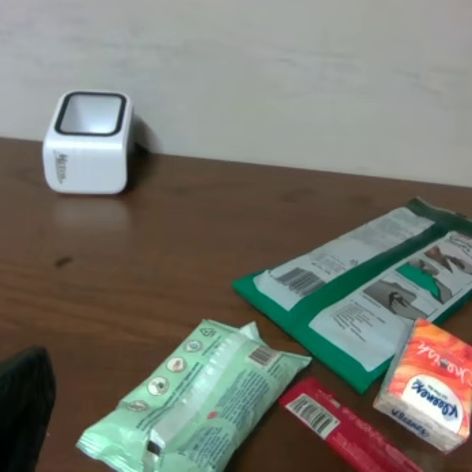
A speaker who always confuses left and right asks for 'the left one' of the pale green wipes pack at <175, 429> and the white barcode scanner at <88, 139> in this picture. Which do they actually want, the pale green wipes pack at <175, 429> or the white barcode scanner at <88, 139>?
=> The pale green wipes pack.
A person stands opposite the camera, facing it. Is 'reach left from the white barcode scanner at <88, 139>' the right advice for getting the pale green wipes pack at <175, 429>?
=> Yes.
Is it false that the pale green wipes pack at <175, 429> is closer to the camera than the white barcode scanner at <88, 139>?
=> No.
Rotating the picture 90 degrees counterclockwise, which would sit farther right, the white barcode scanner at <88, 139> or the orange tissue pack at <429, 384>?
=> The orange tissue pack.
